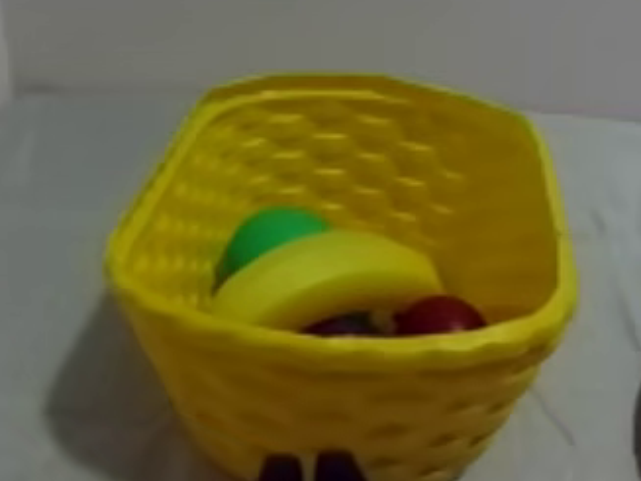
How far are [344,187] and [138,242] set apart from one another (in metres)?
0.174

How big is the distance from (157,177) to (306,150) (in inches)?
4.70

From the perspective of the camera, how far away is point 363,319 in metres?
0.347

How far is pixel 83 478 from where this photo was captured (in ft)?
1.031

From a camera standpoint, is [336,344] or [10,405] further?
[10,405]

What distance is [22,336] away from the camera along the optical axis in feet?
1.295

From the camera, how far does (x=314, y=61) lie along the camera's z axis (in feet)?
2.148

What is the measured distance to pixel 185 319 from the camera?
251 millimetres

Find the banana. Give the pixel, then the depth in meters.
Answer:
(330, 279), 0.333 meters

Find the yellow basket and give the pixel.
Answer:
(361,413)

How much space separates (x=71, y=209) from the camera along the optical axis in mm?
506

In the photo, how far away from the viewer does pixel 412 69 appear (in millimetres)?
649

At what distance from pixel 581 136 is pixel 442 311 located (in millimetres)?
333

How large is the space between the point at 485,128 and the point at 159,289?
19.6 cm

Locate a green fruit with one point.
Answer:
(277, 236)

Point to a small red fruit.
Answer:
(438, 319)

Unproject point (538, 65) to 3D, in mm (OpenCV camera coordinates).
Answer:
(190, -154, 634)

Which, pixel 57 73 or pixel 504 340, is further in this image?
pixel 57 73

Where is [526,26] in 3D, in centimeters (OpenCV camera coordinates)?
(17.7, -18.4, 61.8)

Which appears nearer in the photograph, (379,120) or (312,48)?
(379,120)

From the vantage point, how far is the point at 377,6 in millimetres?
623
